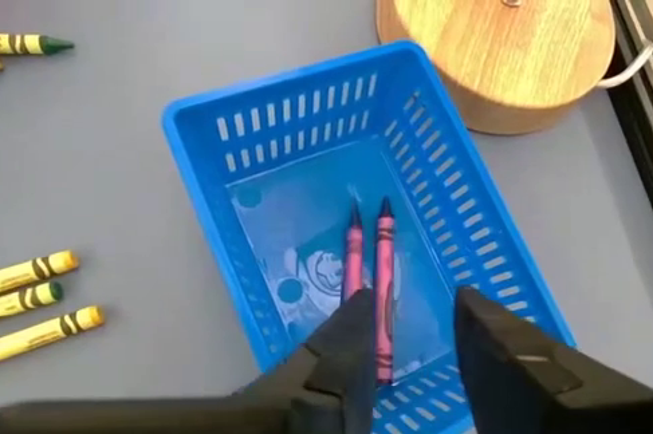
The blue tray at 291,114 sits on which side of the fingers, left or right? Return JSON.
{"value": "left"}
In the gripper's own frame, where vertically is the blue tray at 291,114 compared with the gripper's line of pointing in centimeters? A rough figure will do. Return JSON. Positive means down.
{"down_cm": -4}
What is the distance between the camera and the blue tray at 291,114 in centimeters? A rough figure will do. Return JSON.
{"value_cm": 19}
